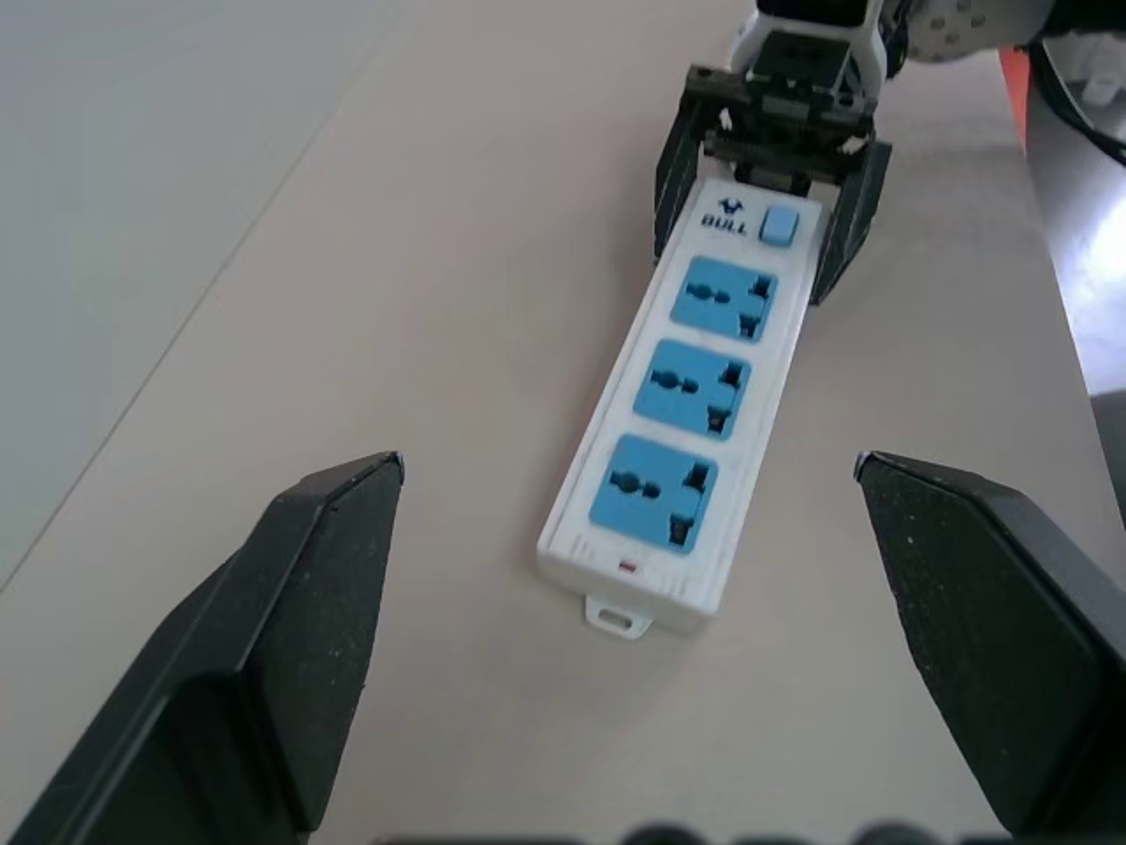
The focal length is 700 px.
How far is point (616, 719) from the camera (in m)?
0.210
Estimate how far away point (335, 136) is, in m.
0.404
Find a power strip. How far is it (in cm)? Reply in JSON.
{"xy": [646, 518], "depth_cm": 21.3}
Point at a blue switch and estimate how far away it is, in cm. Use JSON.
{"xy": [780, 224], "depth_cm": 26.5}
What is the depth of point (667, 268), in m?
0.267
